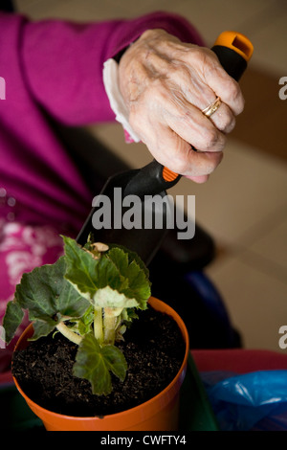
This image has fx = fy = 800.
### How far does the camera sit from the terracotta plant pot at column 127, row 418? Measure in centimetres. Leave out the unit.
65.4

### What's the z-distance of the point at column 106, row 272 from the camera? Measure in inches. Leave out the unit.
25.4

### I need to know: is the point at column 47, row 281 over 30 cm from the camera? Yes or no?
yes

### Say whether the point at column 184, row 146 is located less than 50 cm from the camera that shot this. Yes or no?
no

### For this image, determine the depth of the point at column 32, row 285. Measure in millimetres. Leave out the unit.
684

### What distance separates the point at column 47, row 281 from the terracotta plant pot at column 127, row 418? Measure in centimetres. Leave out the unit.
13.4

